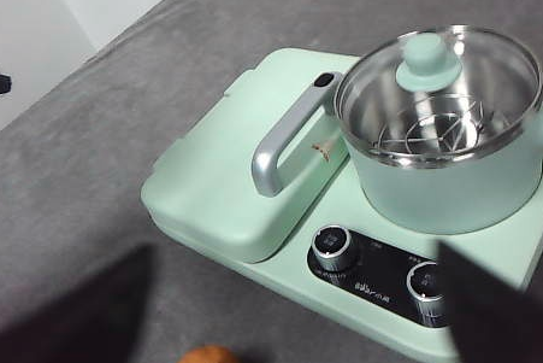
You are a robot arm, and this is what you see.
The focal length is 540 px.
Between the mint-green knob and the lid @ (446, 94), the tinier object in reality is the mint-green knob.
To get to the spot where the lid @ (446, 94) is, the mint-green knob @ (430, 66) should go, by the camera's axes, 2 cm to the right, 2 cm down and 2 cm forward.
